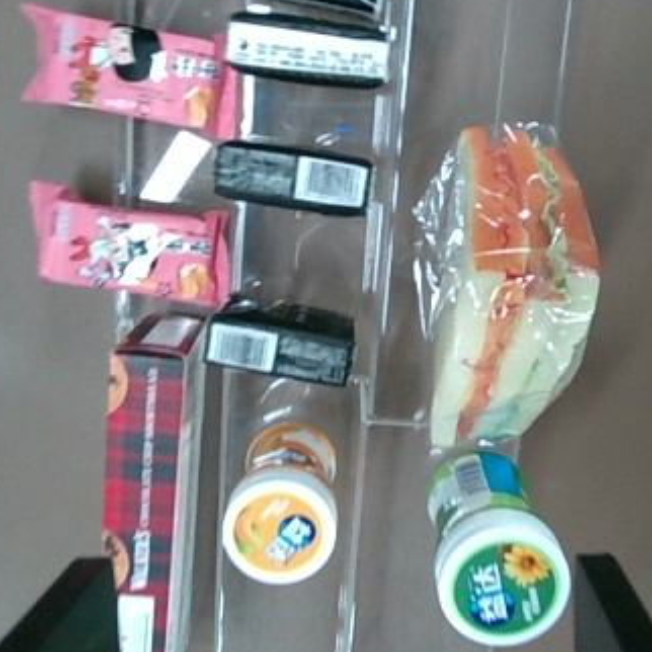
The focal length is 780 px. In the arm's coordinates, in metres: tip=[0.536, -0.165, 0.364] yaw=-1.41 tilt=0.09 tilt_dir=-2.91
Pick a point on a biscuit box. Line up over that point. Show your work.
Biscuit box: at (152, 444)
Spot straight below the gripper: (385, 257)
Error right in the picture ≈ -0.127 m
Error up in the picture ≈ -0.082 m
Picture right, in the arm's axes = (cos(yaw), sin(yaw)) = (cos(-1.41), sin(-1.41)) = (0.160, -0.987)
Picture up, in the arm's axes = (-sin(yaw), cos(yaw)) = (0.987, 0.160)
Move = error right * picture right + error up * picture up = -0.127 * (0.160, -0.987) + (-0.082) * (0.987, 0.160) = (-0.101, 0.112) m
Goal = tip + move = (0.536, -0.165) + (-0.101, 0.112) = (0.435, -0.053) m
Distance to move = sqrt((-0.101)^2 + 0.112^2) = 0.151 m
Lined up already (within 0.02 m)? 0.151 >= 0.02, so no
